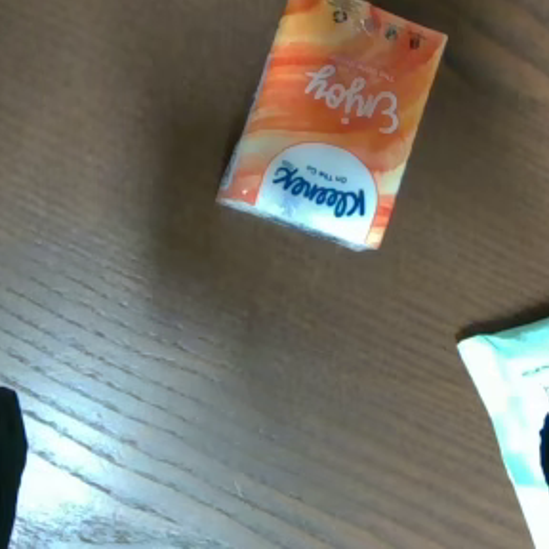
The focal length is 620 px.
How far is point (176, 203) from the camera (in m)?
0.21
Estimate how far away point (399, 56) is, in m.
0.20
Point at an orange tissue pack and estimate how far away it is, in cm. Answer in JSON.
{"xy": [315, 174], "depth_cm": 19.0}
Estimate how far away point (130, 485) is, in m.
0.20
